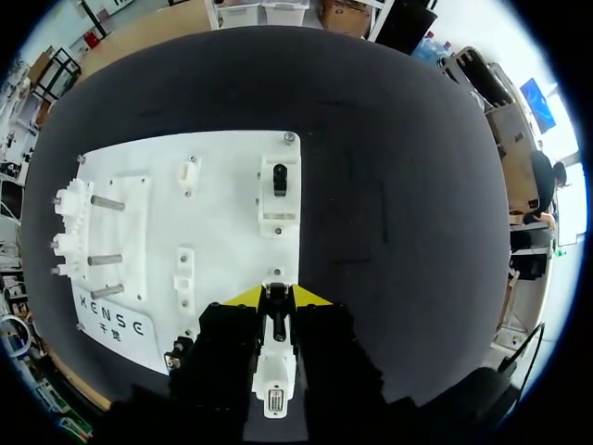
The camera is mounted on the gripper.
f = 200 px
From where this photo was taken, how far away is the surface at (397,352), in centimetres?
15.7 cm
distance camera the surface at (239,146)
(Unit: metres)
0.160 m
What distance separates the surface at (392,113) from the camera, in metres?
0.187 m
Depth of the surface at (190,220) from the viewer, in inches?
5.9 in
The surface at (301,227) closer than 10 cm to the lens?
Nope
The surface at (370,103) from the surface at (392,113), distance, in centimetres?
3.1 cm
